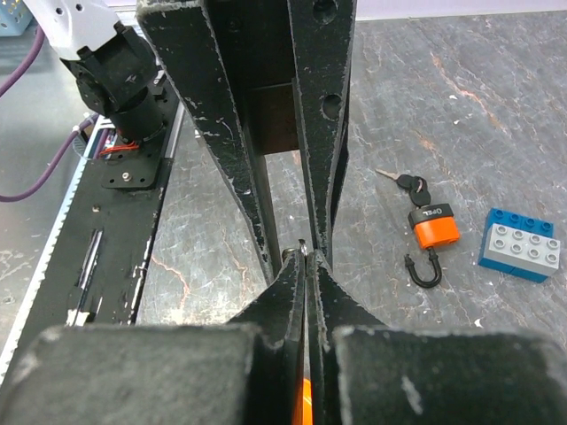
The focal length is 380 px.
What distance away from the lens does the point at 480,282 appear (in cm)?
38.2

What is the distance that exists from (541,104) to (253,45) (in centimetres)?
50.5

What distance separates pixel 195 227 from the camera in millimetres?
460

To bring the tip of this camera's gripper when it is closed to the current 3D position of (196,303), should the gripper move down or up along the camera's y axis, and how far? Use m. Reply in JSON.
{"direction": "down", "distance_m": 0.079}

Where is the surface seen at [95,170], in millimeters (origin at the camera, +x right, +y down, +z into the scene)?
(-247, -55, 521)

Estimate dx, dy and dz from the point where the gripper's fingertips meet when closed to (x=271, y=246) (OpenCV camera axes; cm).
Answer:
(-1.4, -0.3, 1.3)

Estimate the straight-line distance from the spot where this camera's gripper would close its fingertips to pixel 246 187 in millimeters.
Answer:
36

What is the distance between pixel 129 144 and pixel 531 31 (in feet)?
2.036

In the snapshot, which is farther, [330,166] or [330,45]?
[330,166]

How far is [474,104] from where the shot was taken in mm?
505

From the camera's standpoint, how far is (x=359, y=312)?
85 mm

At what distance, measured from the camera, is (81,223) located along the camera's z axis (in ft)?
1.571

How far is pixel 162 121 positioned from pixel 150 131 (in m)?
0.025

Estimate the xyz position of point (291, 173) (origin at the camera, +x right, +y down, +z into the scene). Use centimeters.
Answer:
(1.1, -4.9, 48.2)

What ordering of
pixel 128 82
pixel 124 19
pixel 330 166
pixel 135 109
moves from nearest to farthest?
pixel 330 166 < pixel 128 82 < pixel 135 109 < pixel 124 19

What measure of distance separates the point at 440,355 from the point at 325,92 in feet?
0.387

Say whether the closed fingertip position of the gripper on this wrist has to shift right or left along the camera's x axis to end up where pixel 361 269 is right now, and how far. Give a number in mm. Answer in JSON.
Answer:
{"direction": "right", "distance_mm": 75}

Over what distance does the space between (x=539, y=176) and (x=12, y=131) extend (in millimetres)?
717

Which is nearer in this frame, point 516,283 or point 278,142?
point 278,142

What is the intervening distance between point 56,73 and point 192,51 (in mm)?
637

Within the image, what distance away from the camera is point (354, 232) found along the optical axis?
1.410 feet

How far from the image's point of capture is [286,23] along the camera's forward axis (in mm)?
136

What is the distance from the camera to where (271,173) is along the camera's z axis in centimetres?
48.6

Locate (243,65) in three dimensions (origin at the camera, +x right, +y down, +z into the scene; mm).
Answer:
(-15, -58, 151)

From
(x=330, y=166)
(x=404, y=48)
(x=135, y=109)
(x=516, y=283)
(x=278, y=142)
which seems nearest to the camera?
(x=330, y=166)

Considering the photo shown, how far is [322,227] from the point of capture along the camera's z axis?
0.154m

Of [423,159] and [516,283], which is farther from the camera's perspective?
[423,159]
